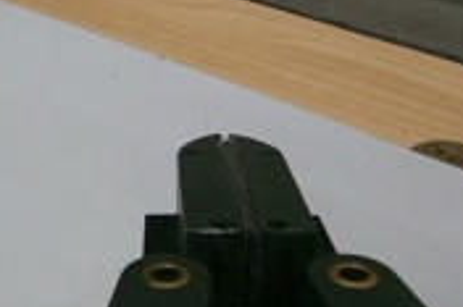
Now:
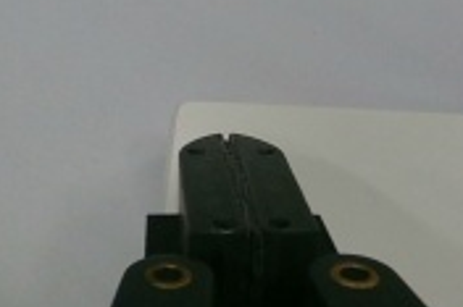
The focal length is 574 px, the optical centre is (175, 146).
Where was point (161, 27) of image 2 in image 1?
[21, 246]
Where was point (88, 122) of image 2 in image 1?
out of view
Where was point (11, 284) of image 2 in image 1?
out of view
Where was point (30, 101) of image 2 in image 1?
out of view
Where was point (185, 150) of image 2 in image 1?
on the gripper
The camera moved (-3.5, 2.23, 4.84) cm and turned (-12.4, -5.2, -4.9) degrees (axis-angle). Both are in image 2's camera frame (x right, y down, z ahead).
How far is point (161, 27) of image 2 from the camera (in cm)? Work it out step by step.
Match in image 1: (21, 246)
Lens distortion: small
Corrected for the turn = (21, 246) rotated by (12.4, 5.2, 4.9) degrees = (75, 109)
Disparity in x = 75 - 161 = -86 px
Pixels from centre = 75 - 175 = -100 px
Depth = (focal length * move right - pixels from centre * move ahead) / disparity = (574 * (-3.5) - (-100) * 4.84) / (-86) = (-2009 - (-484)) / (-86) = -1525 / (-86) = 17.7 cm
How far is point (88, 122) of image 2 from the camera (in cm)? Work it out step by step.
Match in image 1: out of view, so can't triangulate
Estimated depth: about 15.8 cm
